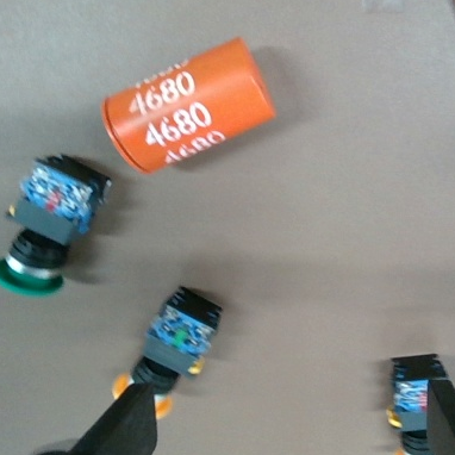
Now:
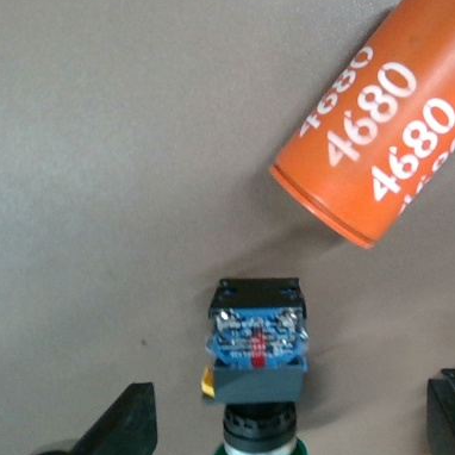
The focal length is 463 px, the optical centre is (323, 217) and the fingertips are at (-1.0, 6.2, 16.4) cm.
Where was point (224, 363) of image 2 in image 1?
[28, 199]
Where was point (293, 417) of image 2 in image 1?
[61, 258]
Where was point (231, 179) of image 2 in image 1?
[92, 98]
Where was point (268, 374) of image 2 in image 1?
[51, 218]
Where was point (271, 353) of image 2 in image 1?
[59, 207]
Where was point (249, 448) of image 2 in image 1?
[21, 259]
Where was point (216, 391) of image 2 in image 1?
[15, 213]
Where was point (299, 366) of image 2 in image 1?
[72, 223]
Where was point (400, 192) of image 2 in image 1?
[165, 146]
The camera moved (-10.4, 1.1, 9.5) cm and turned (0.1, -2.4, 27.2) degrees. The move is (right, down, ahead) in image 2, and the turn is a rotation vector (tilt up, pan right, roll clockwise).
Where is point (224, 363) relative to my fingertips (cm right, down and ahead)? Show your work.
Same point in image 1: (28, 199)
Lens distortion: small
With the camera's turn undone = (28, 199) rotated by (-0.1, 2.4, -27.2) degrees = (78, 329)
Disparity in x = 78 - 224 = -146 px
Pixels from centre = 78 - 323 = -245 px
Depth = (focal length · move right - pixels from centre · move ahead) / disparity = (463 · (-10.4) - (-245) · 9.5) / (-146) = (-4815.2 - (-2327.5)) / (-146) = -2487.7 / (-146) = 17.0 cm
Right of the camera = (x - centre x) · depth / focal length = (224 - 323) · 17.0 / 463 = -3.6 cm
Down from the camera = (y - centre y) · depth / focal length = (363 - 217) · 17.0 / 463 = 5.4 cm
Offset = (right, down, depth) - fingertips = (-3.6, 5.4, 17.0) - (-1.0, 6.2, 16.4) = (-2.6, -0.8, 0.6) cm
Between the fingers? maybe
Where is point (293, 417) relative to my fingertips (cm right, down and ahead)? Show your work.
Same point in image 1: (61, 258)
Lens distortion: small
With the camera's turn undone = (61, 258) rotated by (-0.1, 2.4, -27.2) degrees = (132, 366)
Disparity in x = 132 - 293 = -161 px
Pixels from centre = 132 - 323 = -191 px
Depth = (focal length · move right - pixels from centre · move ahead) / disparity = (463 · (-10.4) - (-191) · 9.5) / (-161) = (-4815.2 - (-1814.5)) / (-161) = -3000.7 / (-161) = 18.6 cm
Right of the camera = (x - centre x) · depth / focal length = (293 - 323) · 18.6 / 463 = -1.2 cm
Down from the camera = (y - centre y) · depth / focal length = (417 - 217) · 18.6 / 463 = 8.0 cm
Offset = (right, down, depth) - fingertips = (-1.2, 8.0, 18.6) - (-1.0, 6.2, 16.4) = (-0.2, 1.8, 2.2) cm
Between the fingers? no
